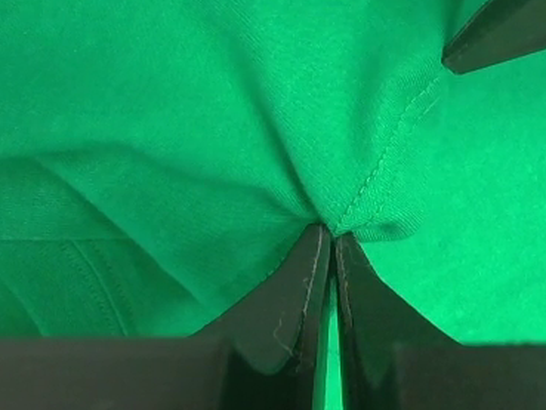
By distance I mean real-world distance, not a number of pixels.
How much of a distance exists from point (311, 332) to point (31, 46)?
100mm

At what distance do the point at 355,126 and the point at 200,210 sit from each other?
1.85 inches

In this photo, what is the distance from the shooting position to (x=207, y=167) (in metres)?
0.152

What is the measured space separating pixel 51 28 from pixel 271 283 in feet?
0.276

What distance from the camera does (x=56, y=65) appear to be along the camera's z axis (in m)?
0.142

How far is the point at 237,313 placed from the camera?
3.57 inches

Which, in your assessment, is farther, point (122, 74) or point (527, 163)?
point (527, 163)

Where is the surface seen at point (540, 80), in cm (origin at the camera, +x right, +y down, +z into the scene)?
(9.5, -4.4, 19.4)

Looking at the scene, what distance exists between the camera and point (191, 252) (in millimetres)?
162

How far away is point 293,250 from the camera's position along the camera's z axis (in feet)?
0.404

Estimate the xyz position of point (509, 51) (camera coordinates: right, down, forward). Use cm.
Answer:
(5.8, -3.8, 13.5)

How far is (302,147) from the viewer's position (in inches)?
5.81

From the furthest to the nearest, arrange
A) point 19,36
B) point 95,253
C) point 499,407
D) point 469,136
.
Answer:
1. point 469,136
2. point 95,253
3. point 19,36
4. point 499,407

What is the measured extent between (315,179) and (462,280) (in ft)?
0.309

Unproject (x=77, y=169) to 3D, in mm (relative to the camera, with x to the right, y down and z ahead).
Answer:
(-49, -9, 151)

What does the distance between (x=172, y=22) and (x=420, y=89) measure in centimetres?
6.6

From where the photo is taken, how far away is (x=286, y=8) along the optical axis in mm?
143

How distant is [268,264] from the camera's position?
0.164 meters

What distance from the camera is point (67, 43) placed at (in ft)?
0.465

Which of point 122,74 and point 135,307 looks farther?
point 135,307

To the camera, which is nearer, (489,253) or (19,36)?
(19,36)

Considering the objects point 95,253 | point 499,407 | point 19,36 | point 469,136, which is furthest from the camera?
point 469,136
